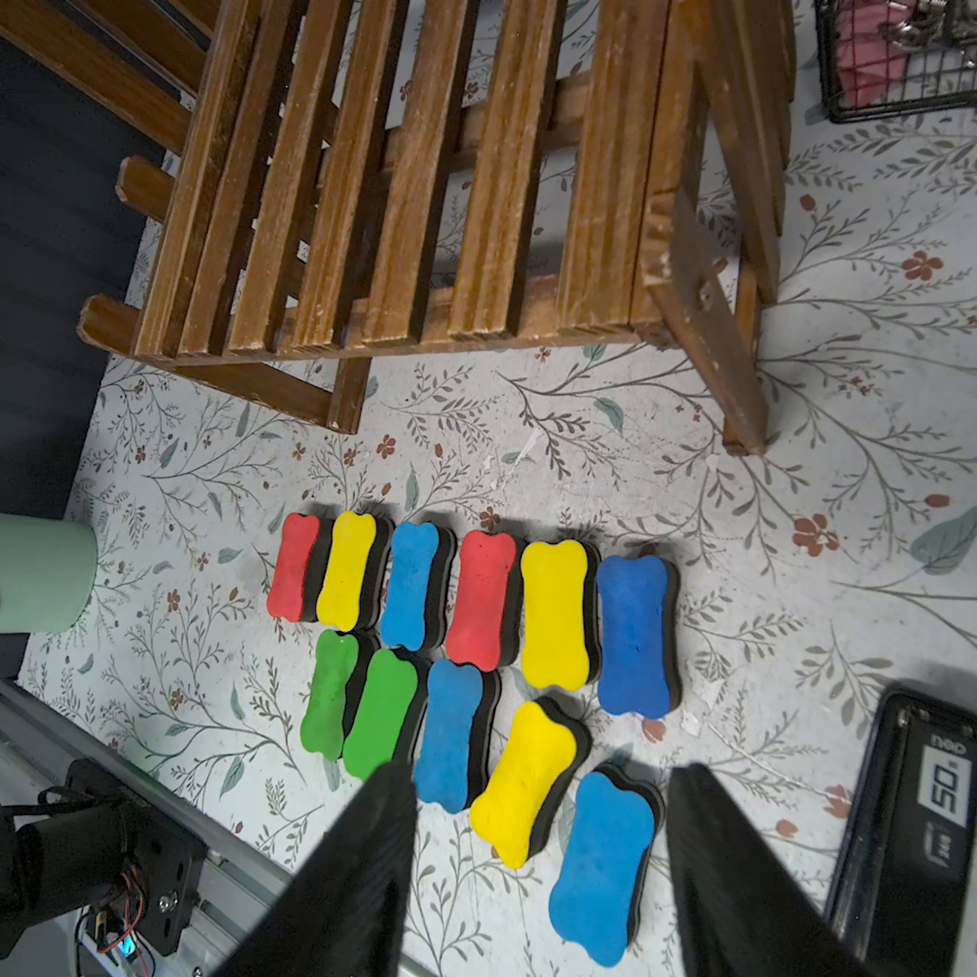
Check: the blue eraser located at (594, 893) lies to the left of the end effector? No
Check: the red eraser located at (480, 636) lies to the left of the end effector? Yes
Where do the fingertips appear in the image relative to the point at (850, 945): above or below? In the image, the fingertips are above the point at (850, 945).
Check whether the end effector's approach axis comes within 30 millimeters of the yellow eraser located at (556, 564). No
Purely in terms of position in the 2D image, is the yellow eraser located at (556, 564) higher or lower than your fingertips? In the 2D image, the yellow eraser located at (556, 564) appears higher than the fingertips.
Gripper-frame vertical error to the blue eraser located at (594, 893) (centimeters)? Move 18.6 centimeters down.
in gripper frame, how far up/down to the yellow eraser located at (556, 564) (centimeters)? It's 8.2 centimeters down in the gripper's frame.
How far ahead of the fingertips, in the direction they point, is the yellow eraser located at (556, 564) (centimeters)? Still 18.3 centimeters.
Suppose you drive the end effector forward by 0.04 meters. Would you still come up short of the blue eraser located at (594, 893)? Yes
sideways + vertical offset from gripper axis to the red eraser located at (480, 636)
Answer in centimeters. You'd move 3.9 centimeters left and 12.4 centimeters down.
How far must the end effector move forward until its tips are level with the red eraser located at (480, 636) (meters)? 0.177 meters ahead.
